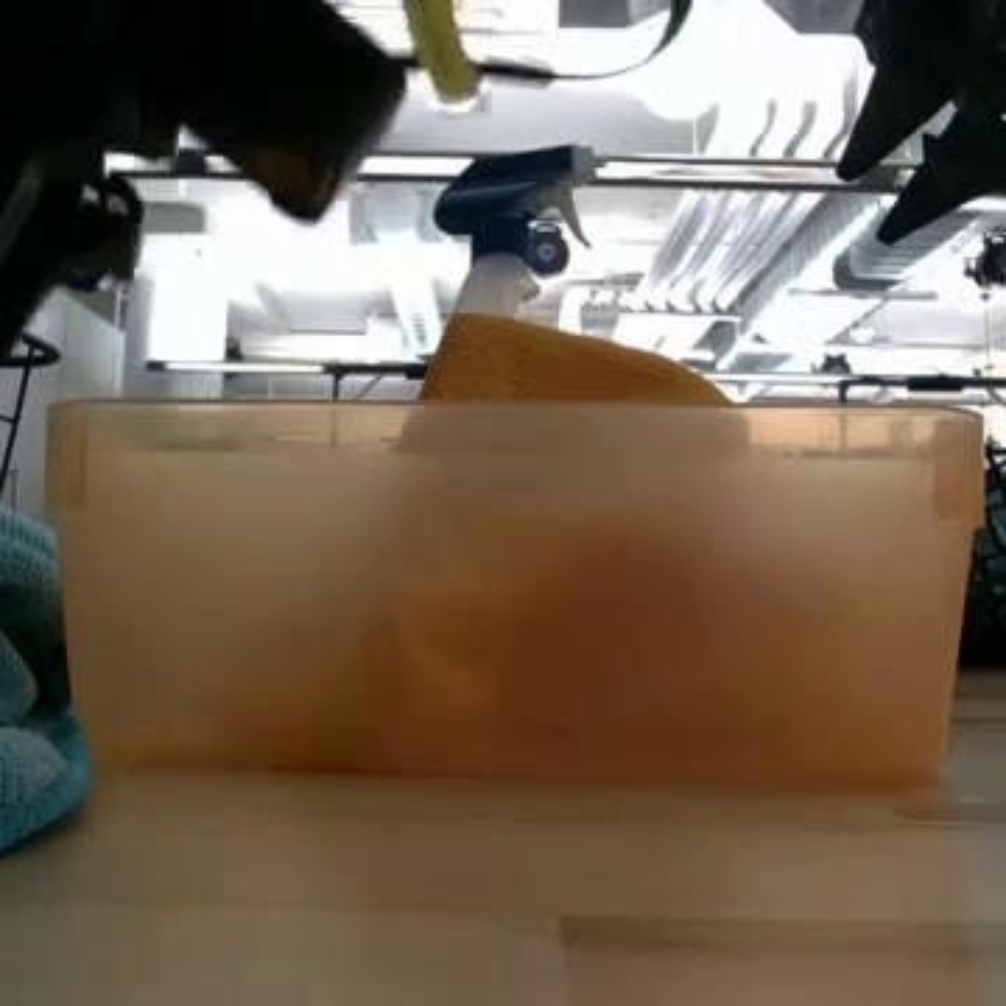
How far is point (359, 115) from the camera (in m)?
0.22
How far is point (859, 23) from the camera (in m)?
0.53
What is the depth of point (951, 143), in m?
0.55
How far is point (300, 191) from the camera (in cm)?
24.8
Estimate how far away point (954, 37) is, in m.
0.45
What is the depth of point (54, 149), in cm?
18.2
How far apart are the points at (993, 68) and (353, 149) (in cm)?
44.4
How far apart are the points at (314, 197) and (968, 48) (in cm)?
37.2
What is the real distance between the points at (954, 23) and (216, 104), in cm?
38.9
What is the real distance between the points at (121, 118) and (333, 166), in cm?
5.2
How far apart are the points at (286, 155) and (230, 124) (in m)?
0.02
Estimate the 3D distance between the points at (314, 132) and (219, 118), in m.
0.04
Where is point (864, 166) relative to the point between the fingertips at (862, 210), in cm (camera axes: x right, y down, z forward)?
-1.5, -1.1, -4.0
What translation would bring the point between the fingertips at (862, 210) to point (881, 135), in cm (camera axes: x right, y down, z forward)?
-0.9, -2.5, -4.7
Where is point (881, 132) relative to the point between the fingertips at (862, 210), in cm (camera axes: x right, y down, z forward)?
-0.9, -2.6, -4.7
